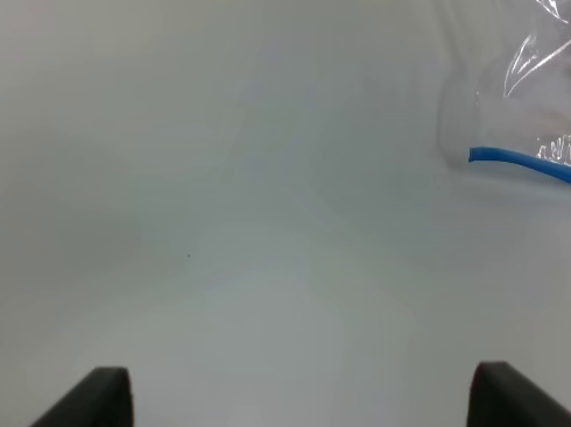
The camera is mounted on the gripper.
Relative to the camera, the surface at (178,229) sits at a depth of 42.0 cm.
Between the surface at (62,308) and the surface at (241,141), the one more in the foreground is the surface at (62,308).
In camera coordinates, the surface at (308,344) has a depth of 38.8 cm.
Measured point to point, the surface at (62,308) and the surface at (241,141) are 15.7 cm apart.
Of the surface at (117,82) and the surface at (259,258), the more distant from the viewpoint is the surface at (117,82).
